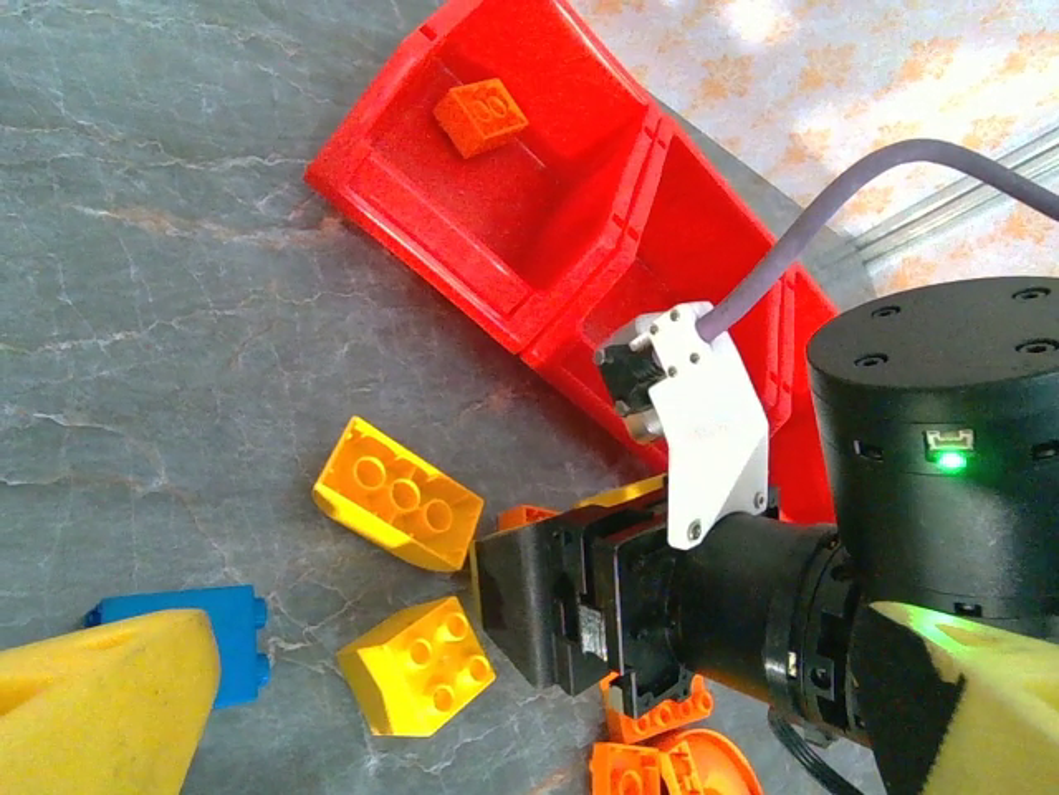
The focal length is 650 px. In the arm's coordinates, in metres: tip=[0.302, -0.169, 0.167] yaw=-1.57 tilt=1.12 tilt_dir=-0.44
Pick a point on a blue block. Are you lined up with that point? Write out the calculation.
Blue block: at (237, 611)
Going straight down, the gripper lands at: (237, 692)
Error right in the image: about -0.005 m
Error up in the image: about 0.021 m
Image right, in the arm's axes = (cos(yaw), sin(yaw)) = (cos(-1.57), sin(-1.57)) = (0.001, -1.000)
Image up, in the arm's axes = (-sin(yaw), cos(yaw)) = (1.000, 0.001)
Move = error right * image right + error up * image up = -0.005 * (0.001, -1.000) + 0.021 * (1.000, 0.001) = (0.021, 0.005) m
Goal = tip + move = (0.302, -0.169) + (0.021, 0.005) = (0.323, -0.164) m
Length of the move = sqrt(0.021^2 + 0.005^2) = 0.022 m
Lined up (within 0.02 m)? 0.022 >= 0.02, so no
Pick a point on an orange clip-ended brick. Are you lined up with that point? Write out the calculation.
Orange clip-ended brick: at (480, 115)
Going straight down, the gripper lands at: (237, 692)
Error right in the image: about 0.071 m
Error up in the image: about 0.297 m
Image right, in the arm's axes = (cos(yaw), sin(yaw)) = (cos(-1.57), sin(-1.57)) = (0.001, -1.000)
Image up, in the arm's axes = (-sin(yaw), cos(yaw)) = (1.000, 0.001)
Move = error right * image right + error up * image up = 0.071 * (0.001, -1.000) + 0.297 * (1.000, 0.001) = (0.297, -0.071) m
Goal = tip + move = (0.302, -0.169) + (0.297, -0.071) = (0.599, -0.240) m
Length of the move = sqrt(0.297^2 + (-0.071)^2) = 0.305 m
Lined up (within 0.02 m)? 0.305 >= 0.02, so no
